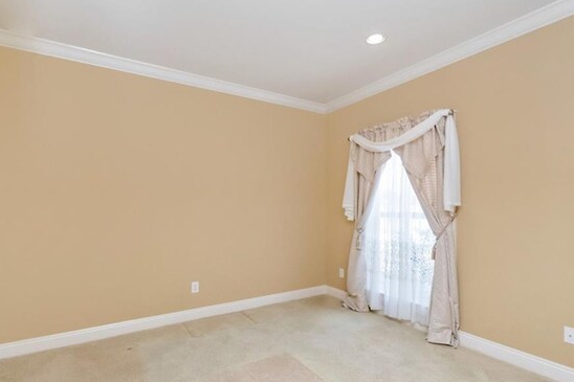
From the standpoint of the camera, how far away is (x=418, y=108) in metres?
3.18

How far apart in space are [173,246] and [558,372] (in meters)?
3.35

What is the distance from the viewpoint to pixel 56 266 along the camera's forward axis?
2818mm

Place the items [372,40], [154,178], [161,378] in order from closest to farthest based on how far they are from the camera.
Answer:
[161,378]
[372,40]
[154,178]

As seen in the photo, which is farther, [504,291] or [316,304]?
[316,304]

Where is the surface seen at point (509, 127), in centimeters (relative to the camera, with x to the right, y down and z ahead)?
(174, -50, 248)

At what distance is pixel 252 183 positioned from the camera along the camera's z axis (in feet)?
12.7

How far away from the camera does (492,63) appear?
260 cm

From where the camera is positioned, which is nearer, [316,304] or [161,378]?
[161,378]

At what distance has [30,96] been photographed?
9.17ft

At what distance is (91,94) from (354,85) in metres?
2.65

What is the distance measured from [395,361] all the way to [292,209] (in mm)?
2175

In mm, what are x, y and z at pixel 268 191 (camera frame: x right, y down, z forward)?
(-219, 4, 3981)

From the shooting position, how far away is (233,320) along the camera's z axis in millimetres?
3349

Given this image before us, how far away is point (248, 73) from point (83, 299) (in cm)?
265

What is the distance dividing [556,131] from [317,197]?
2.66m

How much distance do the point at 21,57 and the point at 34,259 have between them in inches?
65.3

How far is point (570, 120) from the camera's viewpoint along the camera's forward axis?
7.07 ft

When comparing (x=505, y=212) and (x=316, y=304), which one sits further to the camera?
(x=316, y=304)

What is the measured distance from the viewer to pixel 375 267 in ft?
11.7

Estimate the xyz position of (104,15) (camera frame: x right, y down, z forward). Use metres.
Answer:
(-1.32, -1.27, 2.45)

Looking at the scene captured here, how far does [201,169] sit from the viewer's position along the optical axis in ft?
11.6

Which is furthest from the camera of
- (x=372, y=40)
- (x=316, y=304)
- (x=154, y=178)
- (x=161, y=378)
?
(x=316, y=304)
